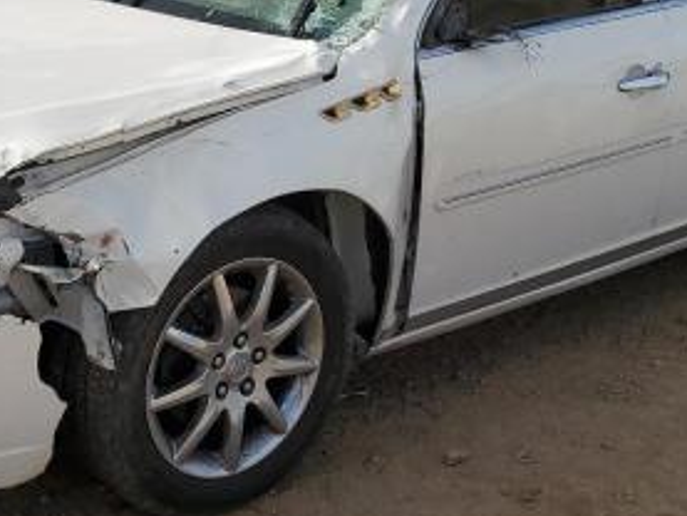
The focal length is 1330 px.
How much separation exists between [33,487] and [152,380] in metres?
0.54

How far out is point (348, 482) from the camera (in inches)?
140

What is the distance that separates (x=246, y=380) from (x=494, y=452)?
0.86 metres

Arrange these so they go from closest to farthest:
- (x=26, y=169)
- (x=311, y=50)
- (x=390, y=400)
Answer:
(x=26, y=169), (x=311, y=50), (x=390, y=400)

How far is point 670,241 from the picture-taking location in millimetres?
4672

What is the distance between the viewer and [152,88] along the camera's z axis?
10.1ft

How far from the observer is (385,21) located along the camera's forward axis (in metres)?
3.51

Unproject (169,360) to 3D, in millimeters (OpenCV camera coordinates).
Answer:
(-408, 241, 3125)

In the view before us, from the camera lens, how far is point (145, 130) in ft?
9.57

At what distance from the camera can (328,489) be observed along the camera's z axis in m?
3.50

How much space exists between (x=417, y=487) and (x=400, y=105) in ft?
3.28

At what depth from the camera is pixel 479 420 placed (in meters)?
3.97

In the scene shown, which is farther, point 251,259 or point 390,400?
point 390,400

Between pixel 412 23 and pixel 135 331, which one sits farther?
pixel 412 23

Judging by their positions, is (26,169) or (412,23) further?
(412,23)

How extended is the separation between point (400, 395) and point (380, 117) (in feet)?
3.39

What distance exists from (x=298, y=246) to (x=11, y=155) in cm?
78

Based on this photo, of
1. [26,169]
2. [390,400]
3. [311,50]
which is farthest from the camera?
[390,400]

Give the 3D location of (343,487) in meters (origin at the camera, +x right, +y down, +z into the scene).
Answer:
(0.00, 0.59, 3.52)

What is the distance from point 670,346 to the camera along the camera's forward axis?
4642 millimetres

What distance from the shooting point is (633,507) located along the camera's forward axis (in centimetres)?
358

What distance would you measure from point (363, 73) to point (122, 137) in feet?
2.49

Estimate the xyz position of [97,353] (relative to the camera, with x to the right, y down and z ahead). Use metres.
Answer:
(-0.53, 0.21, 2.86)
